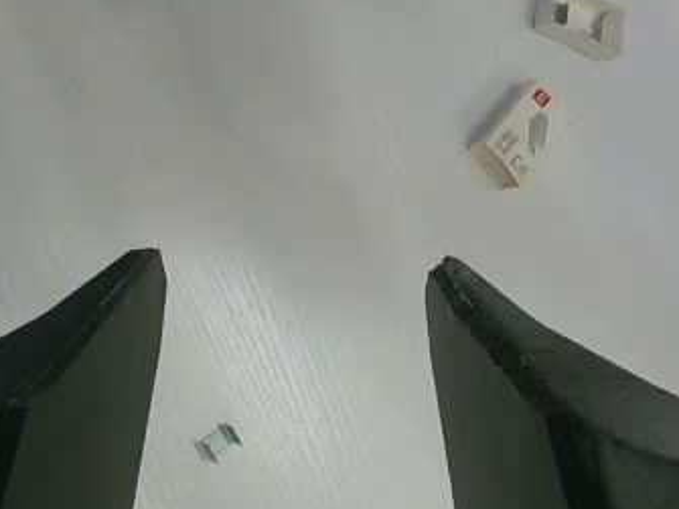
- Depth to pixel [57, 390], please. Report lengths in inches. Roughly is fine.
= 3
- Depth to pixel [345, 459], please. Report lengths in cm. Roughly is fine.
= 36
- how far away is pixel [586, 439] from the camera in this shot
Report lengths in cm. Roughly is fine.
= 7
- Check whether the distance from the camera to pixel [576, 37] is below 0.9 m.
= Yes
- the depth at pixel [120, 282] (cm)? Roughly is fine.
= 12
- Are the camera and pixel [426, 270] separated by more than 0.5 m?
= No
